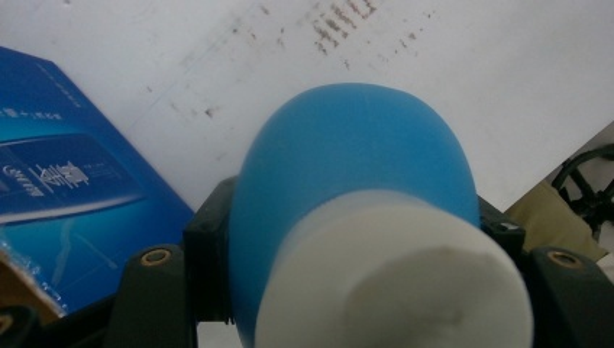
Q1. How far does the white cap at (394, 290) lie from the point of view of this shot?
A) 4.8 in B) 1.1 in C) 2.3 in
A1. C) 2.3 in

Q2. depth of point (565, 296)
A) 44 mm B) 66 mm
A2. B) 66 mm

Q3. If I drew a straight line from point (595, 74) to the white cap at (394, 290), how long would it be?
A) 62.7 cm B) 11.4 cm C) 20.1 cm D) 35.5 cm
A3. D) 35.5 cm

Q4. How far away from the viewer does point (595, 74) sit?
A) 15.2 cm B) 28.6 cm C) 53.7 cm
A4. B) 28.6 cm

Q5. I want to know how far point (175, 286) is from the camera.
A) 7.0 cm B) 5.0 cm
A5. A) 7.0 cm

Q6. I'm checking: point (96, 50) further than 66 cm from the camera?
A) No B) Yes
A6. A) No

